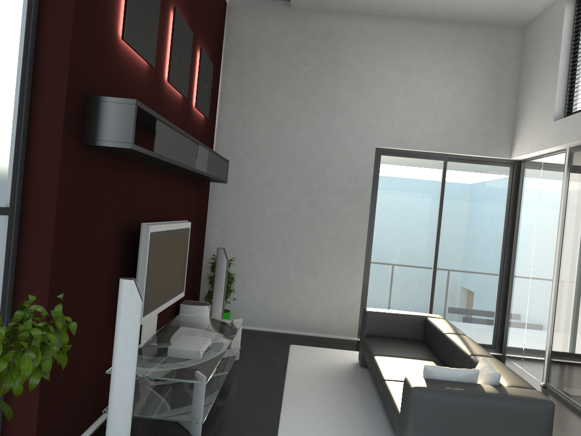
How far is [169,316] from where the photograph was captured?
5.51 m

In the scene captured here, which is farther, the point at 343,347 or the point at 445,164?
the point at 445,164

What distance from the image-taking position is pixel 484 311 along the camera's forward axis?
278 inches

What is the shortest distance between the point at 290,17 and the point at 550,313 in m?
5.02

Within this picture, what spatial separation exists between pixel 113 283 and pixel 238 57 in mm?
4282

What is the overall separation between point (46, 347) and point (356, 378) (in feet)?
14.6

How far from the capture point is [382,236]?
7078mm

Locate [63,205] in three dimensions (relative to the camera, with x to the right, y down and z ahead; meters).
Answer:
(-1.31, -0.07, 2.90)

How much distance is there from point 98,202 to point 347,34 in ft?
15.8

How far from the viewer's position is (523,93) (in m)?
6.67

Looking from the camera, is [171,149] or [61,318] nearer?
[61,318]

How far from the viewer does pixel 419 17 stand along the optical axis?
689cm

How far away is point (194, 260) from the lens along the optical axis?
6.54 m

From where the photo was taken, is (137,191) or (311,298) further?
(311,298)

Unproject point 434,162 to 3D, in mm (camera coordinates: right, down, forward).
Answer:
(2021, -774, 7042)

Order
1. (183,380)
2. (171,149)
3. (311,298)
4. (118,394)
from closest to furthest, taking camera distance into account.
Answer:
(118,394), (183,380), (171,149), (311,298)

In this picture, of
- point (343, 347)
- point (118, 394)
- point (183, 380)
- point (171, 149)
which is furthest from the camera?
point (343, 347)

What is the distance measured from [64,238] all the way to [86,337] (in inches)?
32.0

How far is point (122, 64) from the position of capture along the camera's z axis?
3549 millimetres

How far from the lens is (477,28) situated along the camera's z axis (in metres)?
6.90

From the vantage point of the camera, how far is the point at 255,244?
703 cm

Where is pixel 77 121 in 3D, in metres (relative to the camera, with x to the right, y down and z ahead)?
(-1.26, -0.57, 2.97)

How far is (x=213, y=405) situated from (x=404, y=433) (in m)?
1.73
